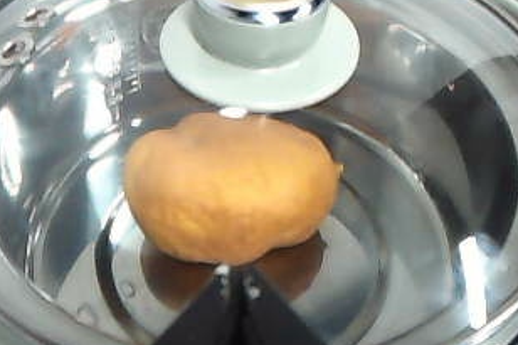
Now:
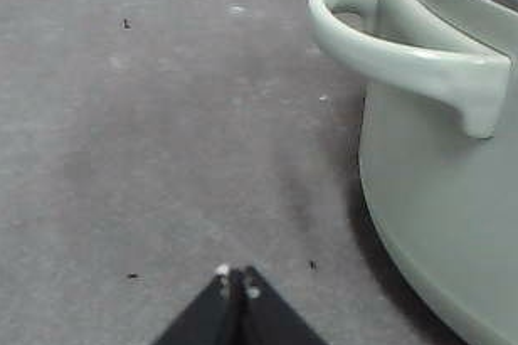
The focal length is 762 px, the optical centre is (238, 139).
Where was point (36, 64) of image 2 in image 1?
out of view
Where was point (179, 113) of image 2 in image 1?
out of view
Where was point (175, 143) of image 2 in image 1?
out of view
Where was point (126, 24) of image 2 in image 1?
out of view
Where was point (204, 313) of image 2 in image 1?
on the gripper
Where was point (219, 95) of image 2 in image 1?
out of view
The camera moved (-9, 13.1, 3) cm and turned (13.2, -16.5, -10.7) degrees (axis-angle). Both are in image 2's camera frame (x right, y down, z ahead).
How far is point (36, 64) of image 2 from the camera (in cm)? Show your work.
Match in image 1: out of view, so can't triangulate
Depth by eye: about 46.0 cm
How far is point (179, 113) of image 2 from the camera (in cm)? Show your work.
Match in image 1: out of view, so can't triangulate
Depth by eye: about 41.0 cm
